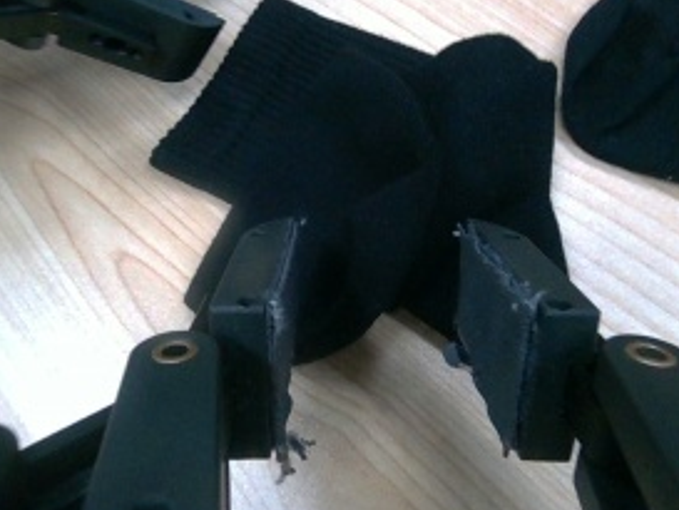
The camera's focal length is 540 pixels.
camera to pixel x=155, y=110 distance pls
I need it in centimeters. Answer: 17.7cm
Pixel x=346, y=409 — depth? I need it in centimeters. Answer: 13.4cm
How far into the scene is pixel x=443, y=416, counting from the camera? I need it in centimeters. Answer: 13.2cm
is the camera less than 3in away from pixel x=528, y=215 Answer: No
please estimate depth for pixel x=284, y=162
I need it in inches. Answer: 6.2in
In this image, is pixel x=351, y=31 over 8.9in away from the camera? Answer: No
